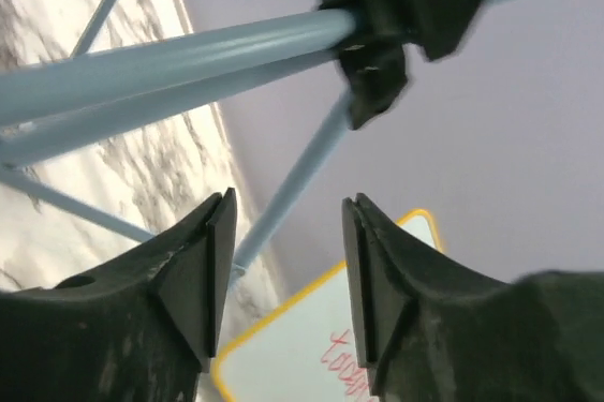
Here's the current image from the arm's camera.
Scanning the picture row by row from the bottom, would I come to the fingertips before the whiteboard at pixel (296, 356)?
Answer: No.
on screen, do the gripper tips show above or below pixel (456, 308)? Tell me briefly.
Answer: In the picture, the gripper tips are above pixel (456, 308).
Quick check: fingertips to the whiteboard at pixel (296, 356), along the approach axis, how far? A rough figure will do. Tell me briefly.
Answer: 0.03 m forward.
